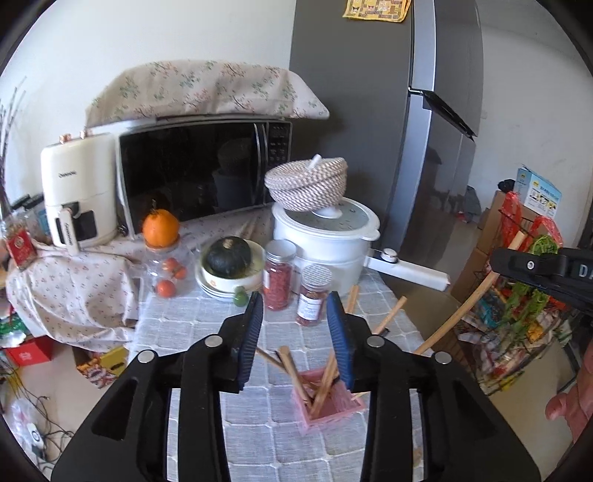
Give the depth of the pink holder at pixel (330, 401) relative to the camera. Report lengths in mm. 270 millimetres
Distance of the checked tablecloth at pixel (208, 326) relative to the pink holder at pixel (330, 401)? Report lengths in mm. 276 millimetres
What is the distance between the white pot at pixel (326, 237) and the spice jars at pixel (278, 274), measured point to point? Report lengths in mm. 113 millimetres
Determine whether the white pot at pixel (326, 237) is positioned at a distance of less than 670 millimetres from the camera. Yes
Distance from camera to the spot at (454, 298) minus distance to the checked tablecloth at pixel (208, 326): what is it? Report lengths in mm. 563 millimetres
